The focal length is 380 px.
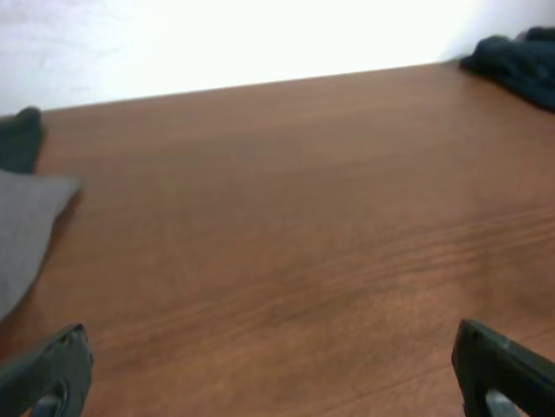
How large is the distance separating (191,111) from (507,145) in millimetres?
405

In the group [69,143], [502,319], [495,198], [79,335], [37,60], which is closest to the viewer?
[79,335]

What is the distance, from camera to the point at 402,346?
245mm

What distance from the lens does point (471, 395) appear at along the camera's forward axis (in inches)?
3.47

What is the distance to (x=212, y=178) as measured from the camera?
15.42 inches

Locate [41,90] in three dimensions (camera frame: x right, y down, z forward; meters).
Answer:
(-0.320, -0.159, 0.501)

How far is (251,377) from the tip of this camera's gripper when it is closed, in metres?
0.15

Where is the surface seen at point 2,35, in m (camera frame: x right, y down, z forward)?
(-0.335, -0.211, 0.452)

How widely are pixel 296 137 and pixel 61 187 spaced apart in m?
0.26

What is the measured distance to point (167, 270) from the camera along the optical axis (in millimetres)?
294

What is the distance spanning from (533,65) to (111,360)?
0.67 metres

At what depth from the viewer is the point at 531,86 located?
56.0cm

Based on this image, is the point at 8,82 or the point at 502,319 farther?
the point at 8,82

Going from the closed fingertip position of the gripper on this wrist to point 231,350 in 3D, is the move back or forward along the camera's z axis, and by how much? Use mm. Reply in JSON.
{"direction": "forward", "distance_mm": 146}

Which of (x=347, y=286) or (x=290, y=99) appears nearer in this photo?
(x=347, y=286)

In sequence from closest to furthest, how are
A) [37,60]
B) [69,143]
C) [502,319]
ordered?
[502,319] → [69,143] → [37,60]

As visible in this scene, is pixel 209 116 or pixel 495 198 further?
pixel 209 116

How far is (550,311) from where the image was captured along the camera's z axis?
26.7cm

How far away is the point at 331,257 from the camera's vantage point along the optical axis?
12.07 inches

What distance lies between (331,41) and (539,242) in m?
0.43

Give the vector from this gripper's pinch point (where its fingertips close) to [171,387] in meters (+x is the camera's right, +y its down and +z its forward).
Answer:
(-0.061, 0.072, 0.127)

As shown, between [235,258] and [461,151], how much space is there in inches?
12.02

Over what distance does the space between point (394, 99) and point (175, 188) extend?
1.177ft

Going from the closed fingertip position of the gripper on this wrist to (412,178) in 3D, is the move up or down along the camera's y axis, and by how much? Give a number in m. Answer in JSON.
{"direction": "up", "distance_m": 0.065}

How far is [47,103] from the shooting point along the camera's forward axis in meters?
0.51

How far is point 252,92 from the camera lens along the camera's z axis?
0.57 metres

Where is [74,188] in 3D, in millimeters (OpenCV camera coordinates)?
(-197, -20, 361)
